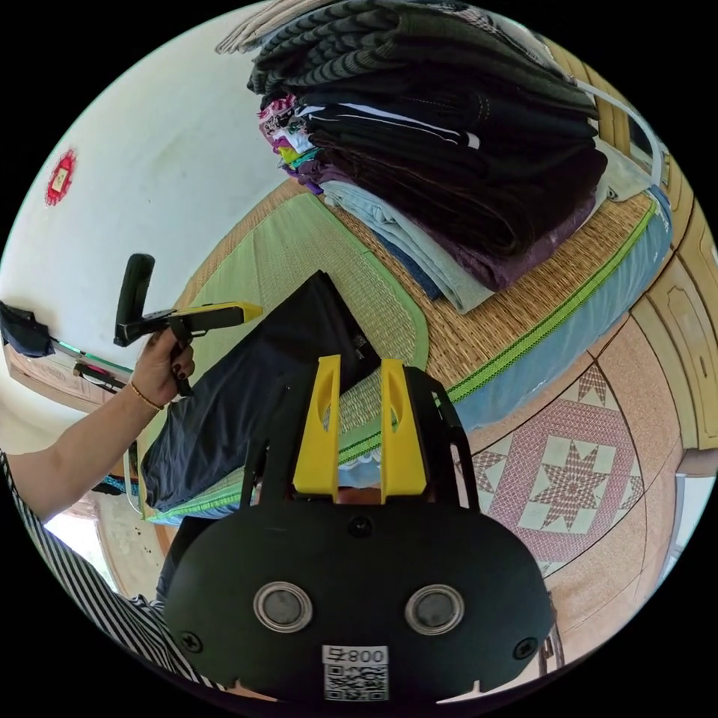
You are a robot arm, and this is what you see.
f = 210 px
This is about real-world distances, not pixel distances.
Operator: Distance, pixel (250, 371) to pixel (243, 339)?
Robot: ~9.1 centimeters
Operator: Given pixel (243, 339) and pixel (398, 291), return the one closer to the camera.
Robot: Pixel (398, 291)
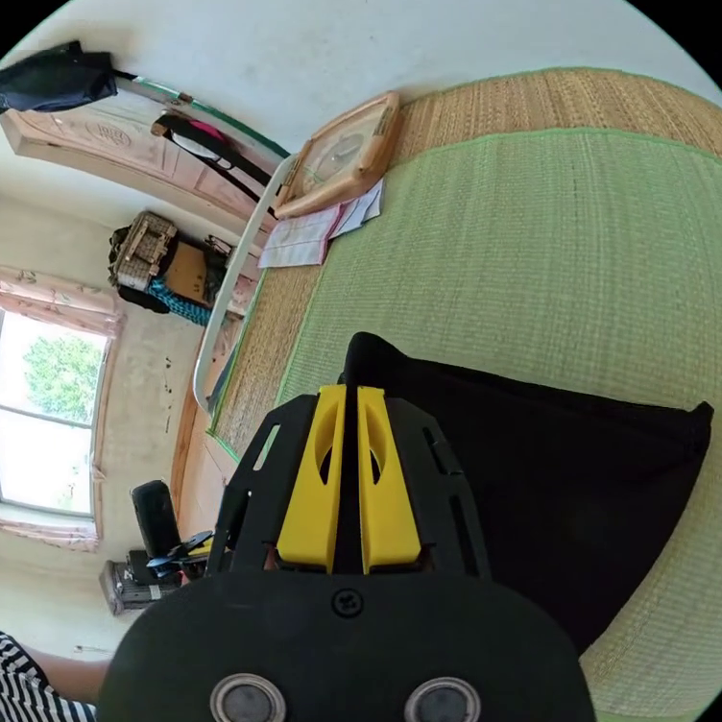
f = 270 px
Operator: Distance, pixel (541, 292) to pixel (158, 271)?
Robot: ~233.9 centimeters
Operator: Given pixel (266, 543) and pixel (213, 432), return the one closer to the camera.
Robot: Pixel (266, 543)
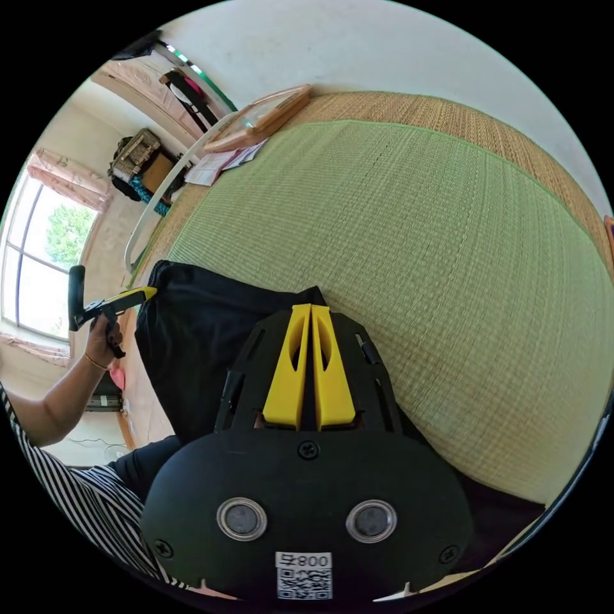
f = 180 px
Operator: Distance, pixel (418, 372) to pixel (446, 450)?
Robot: ~10.9 centimeters
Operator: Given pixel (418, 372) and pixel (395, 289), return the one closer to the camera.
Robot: Pixel (418, 372)
